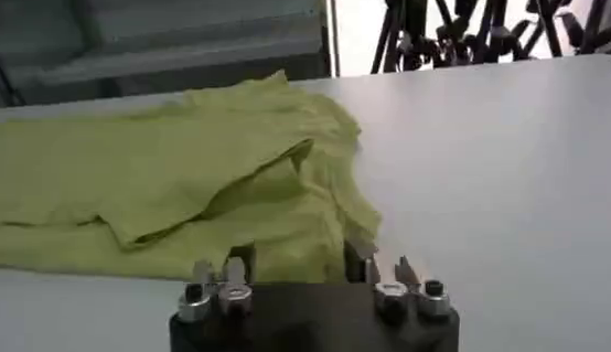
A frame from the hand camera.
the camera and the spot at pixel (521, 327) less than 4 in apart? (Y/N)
N

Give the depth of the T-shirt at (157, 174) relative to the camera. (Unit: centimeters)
Its depth is about 34.5 cm.

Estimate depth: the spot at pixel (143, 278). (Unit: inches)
Its depth is about 9.2 in.

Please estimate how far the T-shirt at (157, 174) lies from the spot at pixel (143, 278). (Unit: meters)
Approximately 0.137 m.

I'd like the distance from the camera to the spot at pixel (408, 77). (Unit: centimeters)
48.4 cm, roughly.

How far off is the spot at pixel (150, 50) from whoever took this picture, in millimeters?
Looks like 1179 mm.

